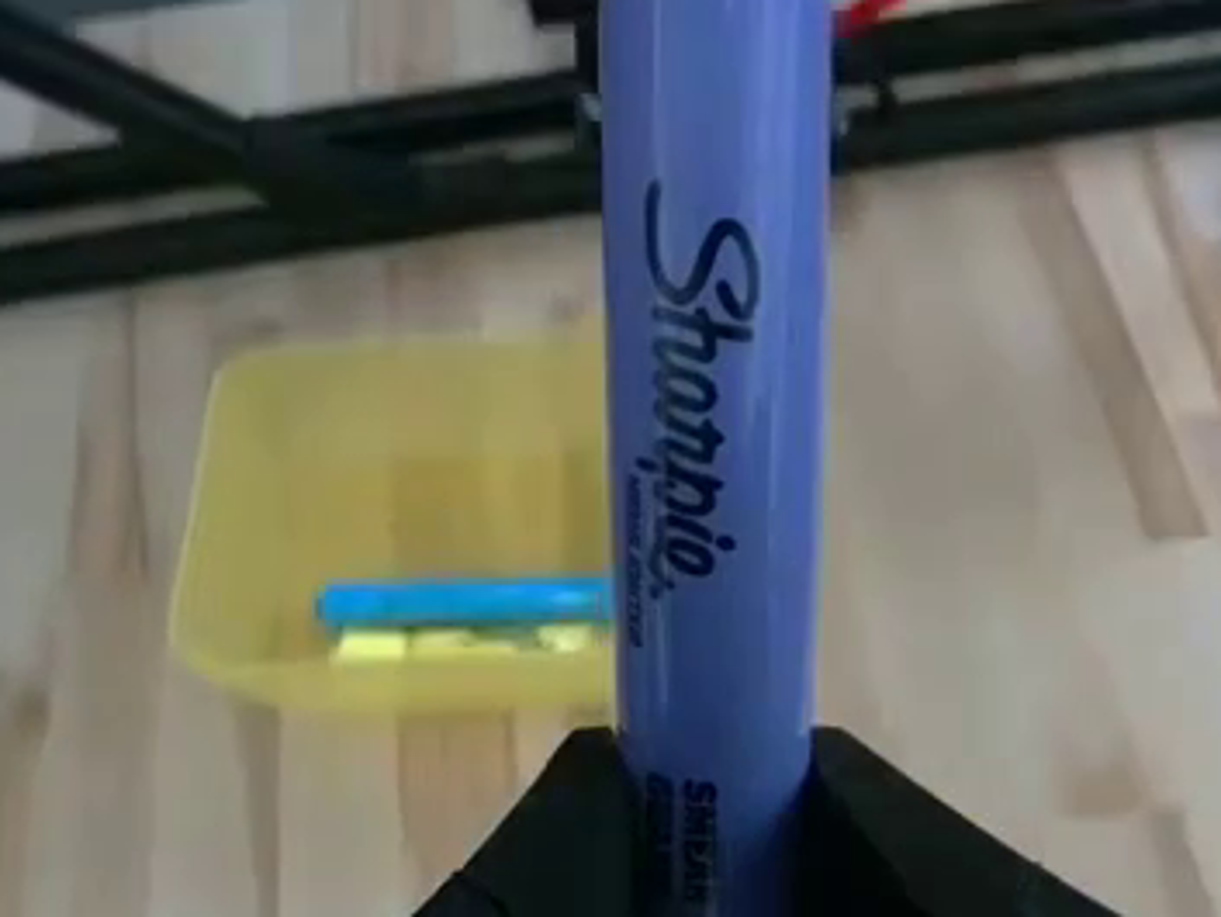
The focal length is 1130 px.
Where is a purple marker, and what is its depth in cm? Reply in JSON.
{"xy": [710, 46], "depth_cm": 7.7}
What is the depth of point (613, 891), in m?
0.076
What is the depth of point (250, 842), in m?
0.395
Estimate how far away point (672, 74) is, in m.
0.078
